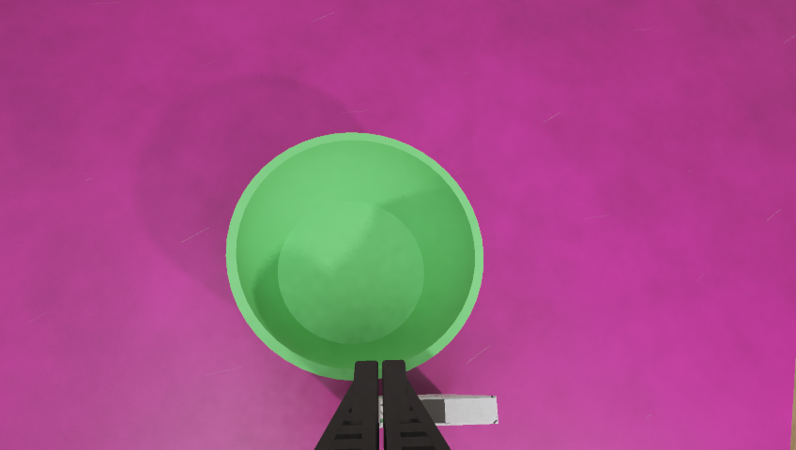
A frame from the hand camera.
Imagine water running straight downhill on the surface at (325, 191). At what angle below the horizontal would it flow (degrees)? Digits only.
65
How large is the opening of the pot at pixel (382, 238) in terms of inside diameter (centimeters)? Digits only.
12.0
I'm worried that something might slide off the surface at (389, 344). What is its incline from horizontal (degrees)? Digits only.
65
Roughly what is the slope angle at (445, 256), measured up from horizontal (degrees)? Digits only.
68
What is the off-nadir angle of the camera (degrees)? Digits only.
21
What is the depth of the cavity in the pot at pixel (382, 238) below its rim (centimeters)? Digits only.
5.0
